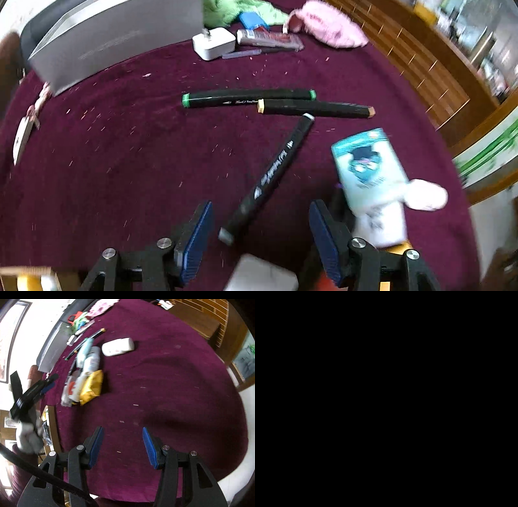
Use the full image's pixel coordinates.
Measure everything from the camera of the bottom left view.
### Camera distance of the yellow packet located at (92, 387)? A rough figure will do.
19 cm.

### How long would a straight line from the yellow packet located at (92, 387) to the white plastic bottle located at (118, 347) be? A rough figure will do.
10 cm.

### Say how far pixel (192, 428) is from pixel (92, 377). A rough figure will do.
21 cm.

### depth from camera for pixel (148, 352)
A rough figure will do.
17 cm.

